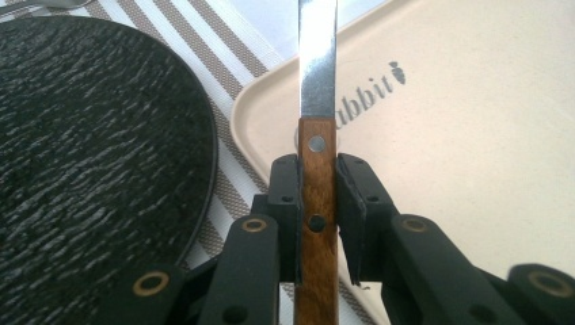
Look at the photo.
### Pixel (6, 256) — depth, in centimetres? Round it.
Approx. 15 cm

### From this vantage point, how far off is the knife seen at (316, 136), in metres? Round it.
Approx. 0.10 m

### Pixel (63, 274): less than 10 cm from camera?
No

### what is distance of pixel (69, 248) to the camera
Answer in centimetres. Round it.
Approx. 15 cm

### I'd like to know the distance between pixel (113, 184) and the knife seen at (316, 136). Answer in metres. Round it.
Approx. 0.13 m

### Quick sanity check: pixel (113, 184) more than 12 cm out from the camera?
Yes

